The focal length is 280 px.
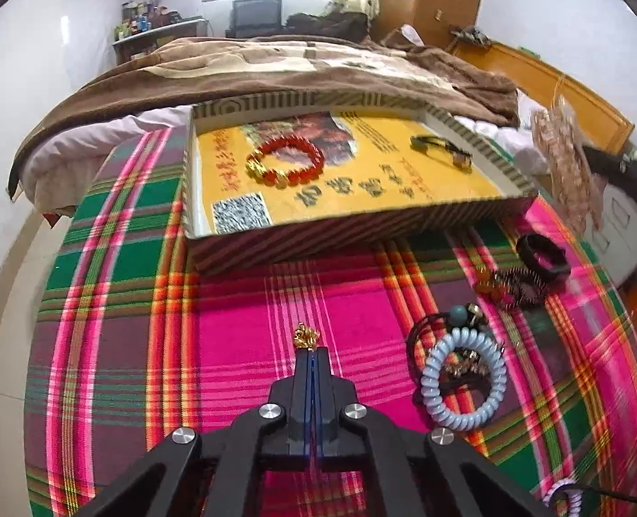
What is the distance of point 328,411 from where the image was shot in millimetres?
75

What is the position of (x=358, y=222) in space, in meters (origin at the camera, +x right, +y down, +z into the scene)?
(0.024, -0.021, 0.163)

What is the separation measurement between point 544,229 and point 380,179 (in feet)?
0.684

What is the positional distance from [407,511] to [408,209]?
159mm

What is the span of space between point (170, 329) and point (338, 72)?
0.837 metres

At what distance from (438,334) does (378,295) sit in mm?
44

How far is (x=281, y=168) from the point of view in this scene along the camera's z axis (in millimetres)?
233

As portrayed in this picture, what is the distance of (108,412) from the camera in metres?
0.098

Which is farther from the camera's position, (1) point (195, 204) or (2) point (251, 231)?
(1) point (195, 204)

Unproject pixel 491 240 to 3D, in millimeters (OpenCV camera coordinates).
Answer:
(152, -19, 213)

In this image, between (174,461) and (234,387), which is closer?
(174,461)

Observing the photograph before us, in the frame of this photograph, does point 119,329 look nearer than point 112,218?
Yes

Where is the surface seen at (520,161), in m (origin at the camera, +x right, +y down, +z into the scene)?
(0.602, -0.305, 0.638)

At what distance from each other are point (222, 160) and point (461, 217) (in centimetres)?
21.4

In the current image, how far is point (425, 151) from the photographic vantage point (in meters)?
0.293

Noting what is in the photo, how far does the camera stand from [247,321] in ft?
0.473

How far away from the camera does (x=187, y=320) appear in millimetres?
140

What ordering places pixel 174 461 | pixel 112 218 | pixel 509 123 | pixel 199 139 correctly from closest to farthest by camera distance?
pixel 174 461 < pixel 112 218 < pixel 199 139 < pixel 509 123

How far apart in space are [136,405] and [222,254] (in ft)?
0.310

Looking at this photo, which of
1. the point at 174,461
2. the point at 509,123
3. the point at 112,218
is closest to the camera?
the point at 174,461

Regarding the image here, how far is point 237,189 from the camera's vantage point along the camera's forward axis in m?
0.211

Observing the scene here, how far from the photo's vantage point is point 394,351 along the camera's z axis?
14.1cm

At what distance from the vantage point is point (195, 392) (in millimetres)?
115
